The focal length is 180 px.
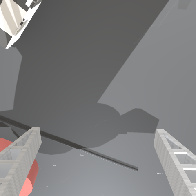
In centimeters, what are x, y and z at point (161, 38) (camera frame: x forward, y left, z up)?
(11.7, -4.1, 3.8)

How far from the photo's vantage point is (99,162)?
212 millimetres

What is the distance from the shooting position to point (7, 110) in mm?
167

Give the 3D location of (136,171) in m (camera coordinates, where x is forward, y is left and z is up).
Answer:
(0.214, -0.045, -0.087)

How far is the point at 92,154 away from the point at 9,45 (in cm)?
13.9

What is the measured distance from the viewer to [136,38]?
11.8 centimetres

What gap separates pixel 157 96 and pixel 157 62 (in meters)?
0.031

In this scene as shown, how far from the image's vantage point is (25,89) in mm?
150

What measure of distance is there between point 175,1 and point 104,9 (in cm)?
4.0

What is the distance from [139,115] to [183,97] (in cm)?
3.8

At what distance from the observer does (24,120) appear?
0.572ft

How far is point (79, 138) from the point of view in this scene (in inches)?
7.35

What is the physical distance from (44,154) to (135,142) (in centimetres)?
10.6

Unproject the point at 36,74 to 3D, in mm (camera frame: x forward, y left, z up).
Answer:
(139, 48, 19)

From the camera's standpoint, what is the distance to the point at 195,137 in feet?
0.573

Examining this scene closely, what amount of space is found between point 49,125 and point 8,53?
7.8cm

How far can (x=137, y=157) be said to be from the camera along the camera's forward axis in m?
0.201

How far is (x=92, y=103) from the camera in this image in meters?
0.155
